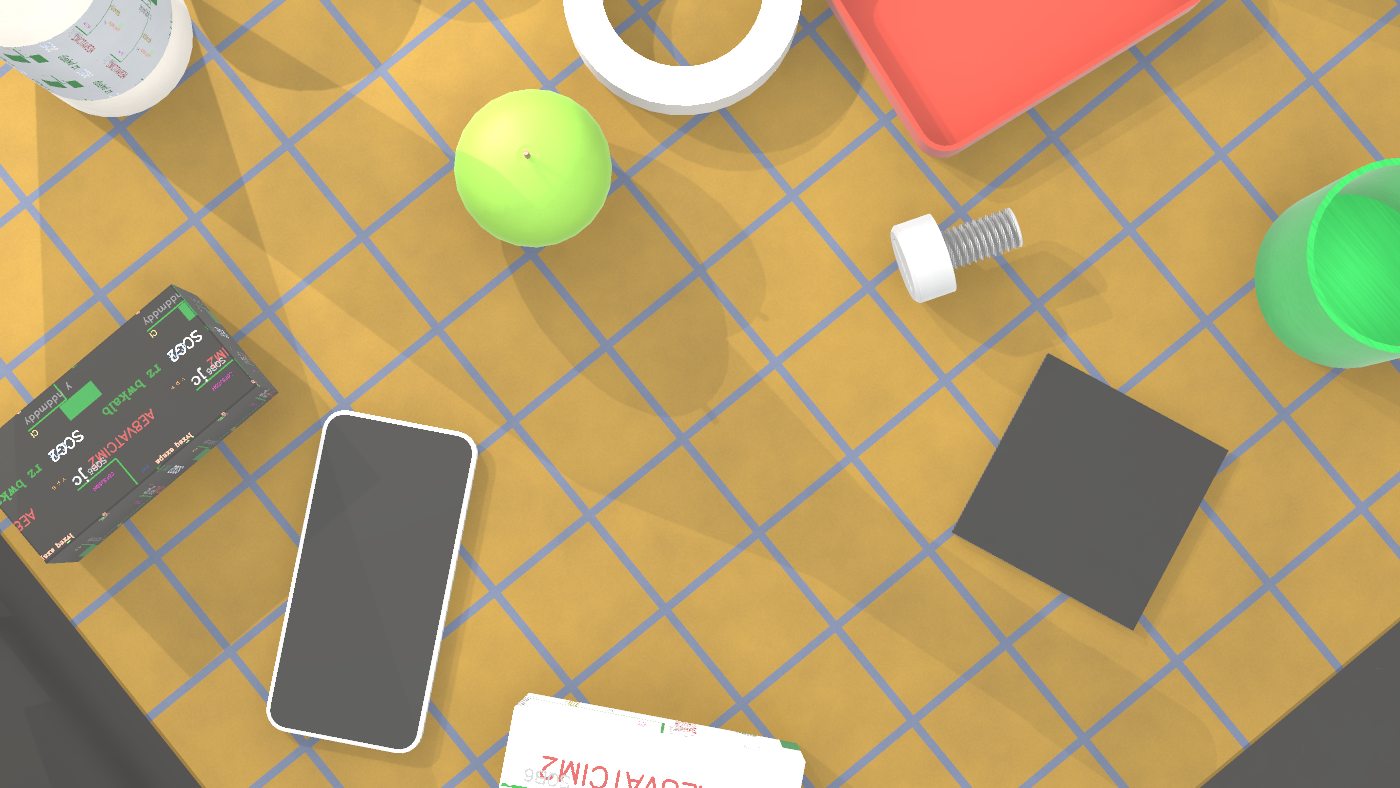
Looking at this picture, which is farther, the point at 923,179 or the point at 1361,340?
the point at 923,179

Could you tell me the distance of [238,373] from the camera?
96.6 cm

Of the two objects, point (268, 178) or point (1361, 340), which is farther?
point (268, 178)

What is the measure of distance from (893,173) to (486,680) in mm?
306

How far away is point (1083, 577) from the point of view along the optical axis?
1007 millimetres

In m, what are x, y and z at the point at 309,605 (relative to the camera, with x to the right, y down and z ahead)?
(-0.181, 0.098, 1.002)

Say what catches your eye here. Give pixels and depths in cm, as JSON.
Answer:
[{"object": "box", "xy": [124, 425], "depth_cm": 96.5}, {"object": "bolt", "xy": [948, 250], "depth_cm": 99.6}]

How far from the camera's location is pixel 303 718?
999mm

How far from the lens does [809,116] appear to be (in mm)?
1025

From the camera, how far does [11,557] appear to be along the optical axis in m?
1.104

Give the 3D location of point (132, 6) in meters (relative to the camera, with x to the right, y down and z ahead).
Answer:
(-0.242, -0.166, 0.922)

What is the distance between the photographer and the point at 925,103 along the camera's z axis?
1.022 m

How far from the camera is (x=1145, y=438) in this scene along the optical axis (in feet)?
3.318

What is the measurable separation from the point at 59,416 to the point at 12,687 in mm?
122

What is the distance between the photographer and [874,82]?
1.026m

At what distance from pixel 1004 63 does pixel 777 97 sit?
0.357 feet

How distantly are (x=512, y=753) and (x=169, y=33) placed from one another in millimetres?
362
